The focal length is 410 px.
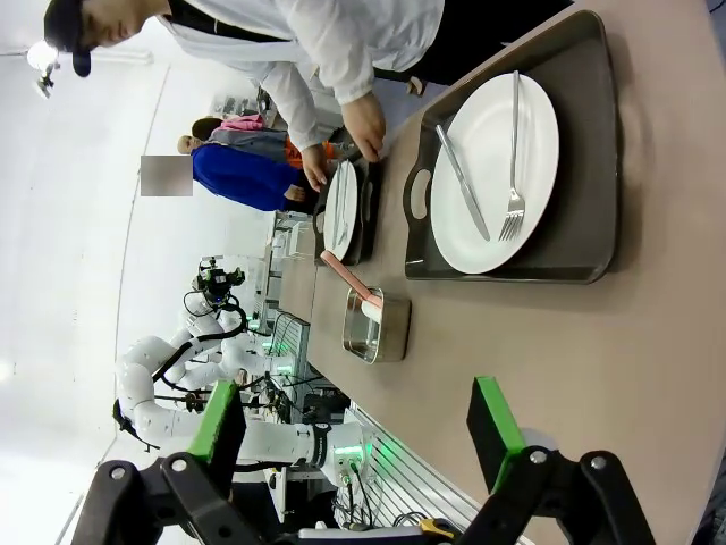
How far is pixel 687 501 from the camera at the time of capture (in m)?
0.205

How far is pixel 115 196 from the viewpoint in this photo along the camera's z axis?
397.9 cm

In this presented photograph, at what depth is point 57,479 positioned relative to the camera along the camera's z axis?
136.69 inches

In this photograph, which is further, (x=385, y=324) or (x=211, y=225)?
(x=211, y=225)

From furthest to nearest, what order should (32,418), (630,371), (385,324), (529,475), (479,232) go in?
(32,418), (385,324), (479,232), (630,371), (529,475)

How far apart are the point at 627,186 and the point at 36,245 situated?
5153 millimetres

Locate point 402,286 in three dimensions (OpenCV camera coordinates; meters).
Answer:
(0.067, 0.012, 0.723)

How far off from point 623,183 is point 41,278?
512.3 centimetres

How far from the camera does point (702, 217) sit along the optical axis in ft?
0.784

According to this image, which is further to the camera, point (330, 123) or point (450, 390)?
point (330, 123)

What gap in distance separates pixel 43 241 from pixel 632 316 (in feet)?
16.816

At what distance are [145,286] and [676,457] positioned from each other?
15.706 ft

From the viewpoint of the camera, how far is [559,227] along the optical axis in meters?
0.389

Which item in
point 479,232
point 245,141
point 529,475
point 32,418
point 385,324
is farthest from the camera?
point 32,418

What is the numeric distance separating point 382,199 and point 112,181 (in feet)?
14.179

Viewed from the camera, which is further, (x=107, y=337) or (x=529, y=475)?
(x=107, y=337)

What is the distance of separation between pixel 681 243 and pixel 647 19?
0.749 ft

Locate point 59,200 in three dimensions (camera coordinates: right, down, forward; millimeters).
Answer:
(-3447, -899, 3702)

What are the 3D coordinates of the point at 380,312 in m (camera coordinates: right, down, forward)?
(0.027, 0.054, 0.676)

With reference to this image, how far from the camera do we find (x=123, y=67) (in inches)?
152.33

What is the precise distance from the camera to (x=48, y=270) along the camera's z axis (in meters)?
3.685

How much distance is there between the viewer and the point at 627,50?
11.98 inches

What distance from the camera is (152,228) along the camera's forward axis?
4.180 meters
